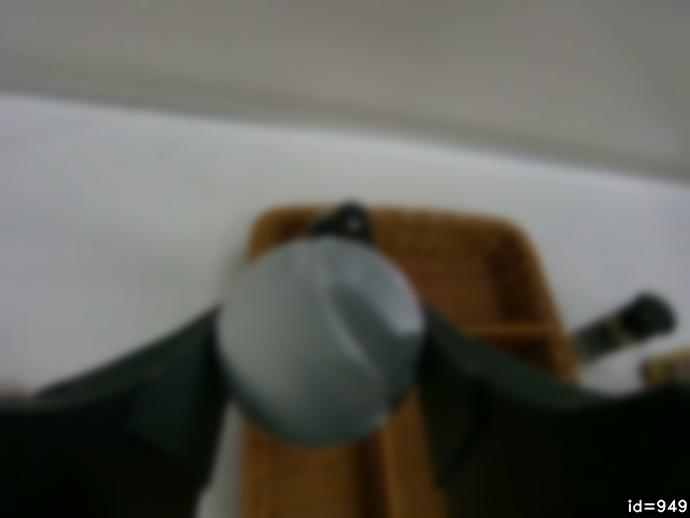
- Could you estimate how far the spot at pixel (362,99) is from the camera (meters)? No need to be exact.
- 0.54 meters
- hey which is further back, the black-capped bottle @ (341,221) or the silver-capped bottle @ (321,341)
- the black-capped bottle
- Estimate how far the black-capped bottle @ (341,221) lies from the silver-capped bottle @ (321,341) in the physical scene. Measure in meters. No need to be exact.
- 0.19 meters
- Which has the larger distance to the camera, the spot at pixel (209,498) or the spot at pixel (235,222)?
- the spot at pixel (235,222)
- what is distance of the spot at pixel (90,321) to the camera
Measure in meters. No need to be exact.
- 0.38 meters
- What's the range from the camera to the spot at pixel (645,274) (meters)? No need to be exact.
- 0.55 meters
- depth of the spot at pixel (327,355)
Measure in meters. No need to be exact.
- 0.11 meters
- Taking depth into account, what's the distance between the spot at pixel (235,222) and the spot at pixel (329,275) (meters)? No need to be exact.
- 0.36 meters
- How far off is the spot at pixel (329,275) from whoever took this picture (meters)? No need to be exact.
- 0.12 meters
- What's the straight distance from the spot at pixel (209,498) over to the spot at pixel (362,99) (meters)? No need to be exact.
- 0.47 meters
